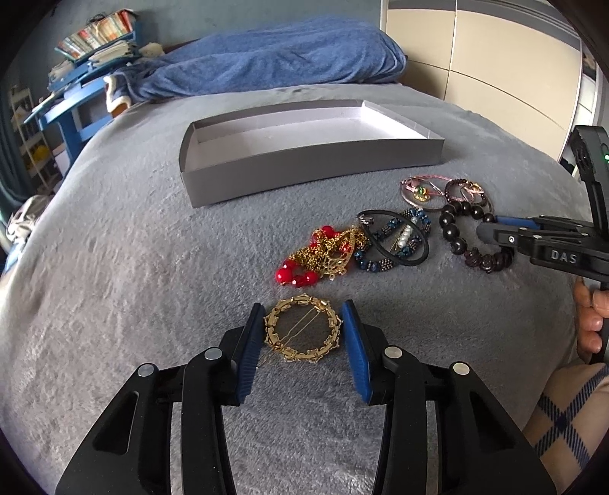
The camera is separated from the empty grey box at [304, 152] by 0.18 m.
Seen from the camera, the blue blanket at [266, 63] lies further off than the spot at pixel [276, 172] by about 0.55 m.
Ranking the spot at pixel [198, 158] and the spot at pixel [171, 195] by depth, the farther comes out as the spot at pixel [198, 158].
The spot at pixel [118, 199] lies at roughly 0.21 m from the camera.
